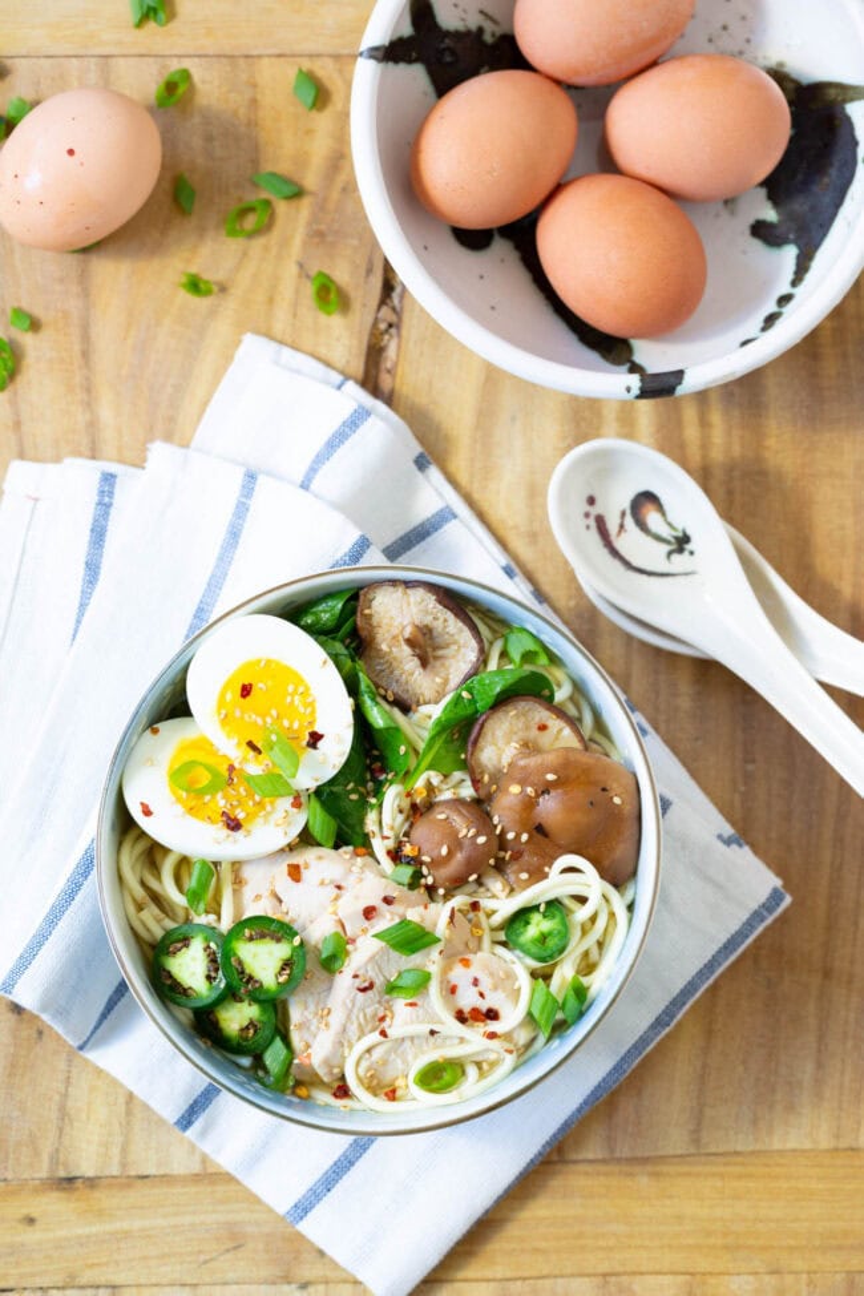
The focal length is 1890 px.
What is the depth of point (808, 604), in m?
0.640
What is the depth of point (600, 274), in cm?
57.8
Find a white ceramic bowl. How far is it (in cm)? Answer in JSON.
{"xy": [227, 1069], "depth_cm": 57.6}
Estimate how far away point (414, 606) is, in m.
0.590
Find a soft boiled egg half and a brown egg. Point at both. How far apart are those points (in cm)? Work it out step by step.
Soft boiled egg half: at (204, 798), depth ~ 58.2 cm
Brown egg: at (699, 126), depth ~ 57.3 cm
Gap in the image plane ~ 25.4 cm
Depth gap = 58.2 - 57.3 = 0.9 cm
Straight-line distance = sqrt(gap in the image plane**2 + depth gap**2) = sqrt(25.4**2 + 0.9**2) = 25.4 cm
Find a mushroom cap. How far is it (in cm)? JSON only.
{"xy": [568, 814], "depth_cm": 56.9}
